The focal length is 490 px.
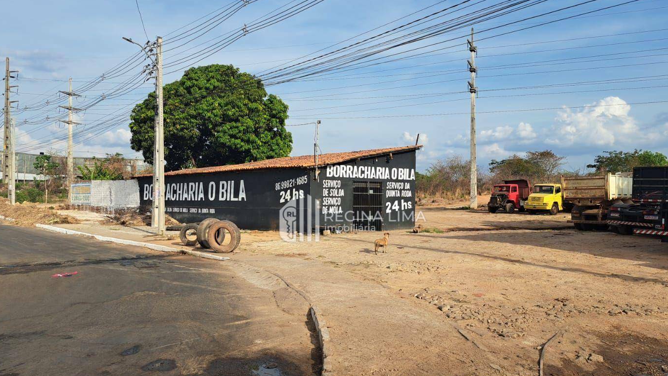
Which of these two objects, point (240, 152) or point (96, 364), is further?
point (240, 152)

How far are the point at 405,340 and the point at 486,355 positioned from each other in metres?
1.03

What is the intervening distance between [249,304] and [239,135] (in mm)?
32989

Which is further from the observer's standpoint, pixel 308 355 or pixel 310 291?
pixel 310 291

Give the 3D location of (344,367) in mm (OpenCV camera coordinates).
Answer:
(109, 1960, 5389)

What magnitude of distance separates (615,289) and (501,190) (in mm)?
28088

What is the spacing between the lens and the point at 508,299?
8717 millimetres

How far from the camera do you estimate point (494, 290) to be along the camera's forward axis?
31.2ft

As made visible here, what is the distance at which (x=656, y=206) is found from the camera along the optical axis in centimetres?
1628

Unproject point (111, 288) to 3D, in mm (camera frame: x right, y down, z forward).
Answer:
(-4605, 2077, 10173)

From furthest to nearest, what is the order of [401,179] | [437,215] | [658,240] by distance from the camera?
[437,215] → [401,179] → [658,240]

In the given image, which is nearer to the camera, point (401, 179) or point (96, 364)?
point (96, 364)

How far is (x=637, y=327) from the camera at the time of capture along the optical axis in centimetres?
705

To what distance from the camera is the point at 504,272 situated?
37.6ft

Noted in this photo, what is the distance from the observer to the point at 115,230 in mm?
24687

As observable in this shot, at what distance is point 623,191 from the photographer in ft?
80.6

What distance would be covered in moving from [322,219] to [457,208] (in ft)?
77.3

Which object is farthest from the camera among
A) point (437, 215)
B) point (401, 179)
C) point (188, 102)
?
point (188, 102)

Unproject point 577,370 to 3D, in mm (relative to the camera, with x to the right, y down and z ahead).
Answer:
(2684, 2016, 5456)

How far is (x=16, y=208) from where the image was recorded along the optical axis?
122 feet

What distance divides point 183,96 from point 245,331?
1489 inches

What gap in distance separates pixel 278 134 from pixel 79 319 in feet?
123

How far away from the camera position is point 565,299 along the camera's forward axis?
28.6ft
